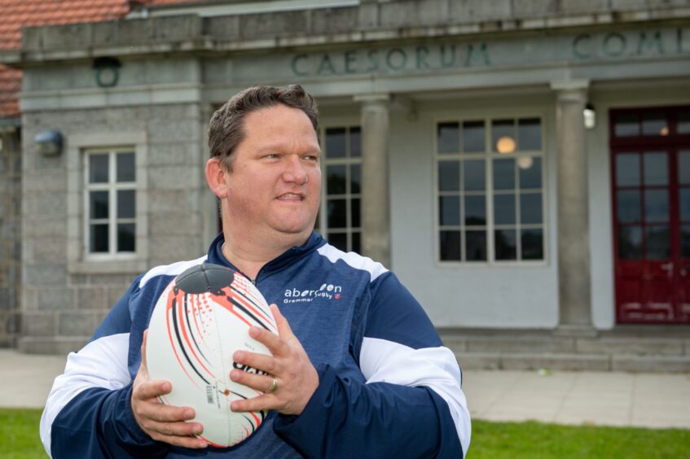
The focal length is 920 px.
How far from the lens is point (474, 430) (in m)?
7.65

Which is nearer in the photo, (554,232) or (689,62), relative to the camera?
(689,62)

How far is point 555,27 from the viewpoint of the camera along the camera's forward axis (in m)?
11.8

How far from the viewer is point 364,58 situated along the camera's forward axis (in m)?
12.7

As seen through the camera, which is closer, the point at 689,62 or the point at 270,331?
the point at 270,331

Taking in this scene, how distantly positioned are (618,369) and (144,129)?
737cm

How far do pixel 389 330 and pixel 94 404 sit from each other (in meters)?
0.70

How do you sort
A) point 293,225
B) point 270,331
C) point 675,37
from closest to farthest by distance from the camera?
1. point 270,331
2. point 293,225
3. point 675,37

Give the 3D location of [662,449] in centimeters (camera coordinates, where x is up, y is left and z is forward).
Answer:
(-164, -236, 684)

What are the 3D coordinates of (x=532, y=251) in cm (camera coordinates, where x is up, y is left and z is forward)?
(-34, -291, 1430)

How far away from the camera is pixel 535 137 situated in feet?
46.8

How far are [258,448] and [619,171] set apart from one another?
12703 mm

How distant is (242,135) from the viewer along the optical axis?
2.26 m

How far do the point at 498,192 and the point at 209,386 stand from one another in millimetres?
12847

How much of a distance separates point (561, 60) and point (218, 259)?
10.4 m

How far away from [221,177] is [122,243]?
38.8 feet

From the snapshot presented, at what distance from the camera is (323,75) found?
1291 cm

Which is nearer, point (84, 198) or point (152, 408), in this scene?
point (152, 408)

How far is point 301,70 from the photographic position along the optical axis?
511 inches

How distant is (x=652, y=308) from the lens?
13.7m

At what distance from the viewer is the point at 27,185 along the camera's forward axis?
13.9 metres

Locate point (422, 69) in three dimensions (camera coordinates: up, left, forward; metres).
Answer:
(2.18, -1.05, 12.52)

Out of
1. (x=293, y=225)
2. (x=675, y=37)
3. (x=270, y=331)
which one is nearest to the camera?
(x=270, y=331)
